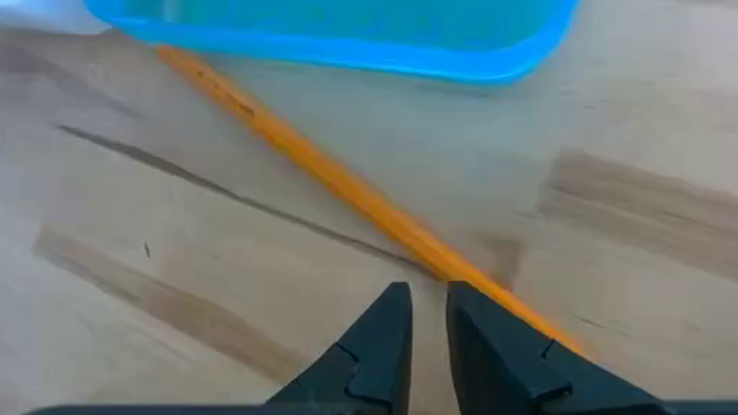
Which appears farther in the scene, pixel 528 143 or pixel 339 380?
pixel 528 143

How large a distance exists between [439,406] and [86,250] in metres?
0.13

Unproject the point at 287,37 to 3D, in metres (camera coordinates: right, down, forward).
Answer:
(-0.023, -0.049, 0.141)

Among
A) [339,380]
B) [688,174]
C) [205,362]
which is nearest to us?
[339,380]

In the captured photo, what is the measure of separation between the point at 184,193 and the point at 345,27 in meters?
0.07

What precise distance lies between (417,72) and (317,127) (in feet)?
0.11

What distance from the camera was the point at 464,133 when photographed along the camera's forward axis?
129 mm

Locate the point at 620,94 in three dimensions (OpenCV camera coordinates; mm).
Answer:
(63, -28, 118)

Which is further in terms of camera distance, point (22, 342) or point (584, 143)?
point (22, 342)

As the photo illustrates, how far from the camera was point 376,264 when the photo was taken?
131 millimetres

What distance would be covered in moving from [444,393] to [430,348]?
0.039ft

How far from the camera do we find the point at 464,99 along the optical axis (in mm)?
131

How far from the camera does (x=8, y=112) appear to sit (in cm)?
18.6

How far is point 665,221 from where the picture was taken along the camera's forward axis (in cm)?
11.0

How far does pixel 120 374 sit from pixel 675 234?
163 millimetres

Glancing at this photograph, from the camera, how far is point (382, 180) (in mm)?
135

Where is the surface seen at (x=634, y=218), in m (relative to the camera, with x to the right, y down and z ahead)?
(0.064, 0.003, 0.113)

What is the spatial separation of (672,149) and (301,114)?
0.10m

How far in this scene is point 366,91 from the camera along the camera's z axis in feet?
0.46

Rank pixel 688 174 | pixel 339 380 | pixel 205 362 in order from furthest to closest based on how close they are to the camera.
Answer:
pixel 205 362 > pixel 688 174 > pixel 339 380

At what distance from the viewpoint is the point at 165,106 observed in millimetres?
163

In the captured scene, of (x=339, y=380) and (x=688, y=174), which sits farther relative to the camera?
(x=688, y=174)

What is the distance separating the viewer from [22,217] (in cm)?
17.5
